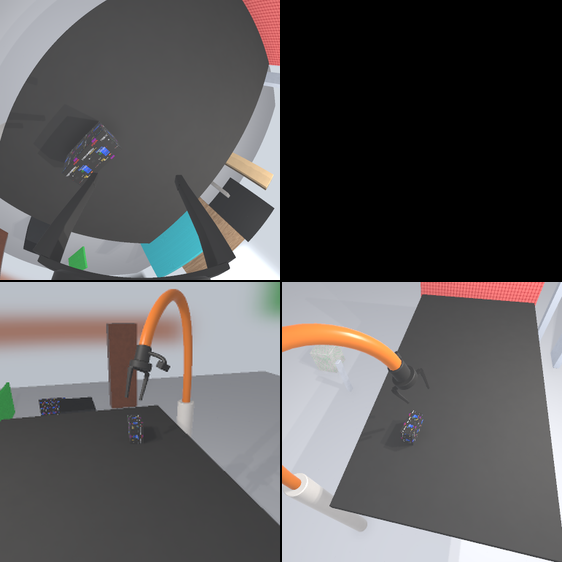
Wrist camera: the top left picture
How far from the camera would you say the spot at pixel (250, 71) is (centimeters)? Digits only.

43.4

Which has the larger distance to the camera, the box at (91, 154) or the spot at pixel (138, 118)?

spot at pixel (138, 118)

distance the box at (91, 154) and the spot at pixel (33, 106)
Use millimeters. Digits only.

178

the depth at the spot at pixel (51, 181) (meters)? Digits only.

0.281

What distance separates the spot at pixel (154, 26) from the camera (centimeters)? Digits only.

24.3

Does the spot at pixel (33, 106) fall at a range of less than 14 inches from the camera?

Yes

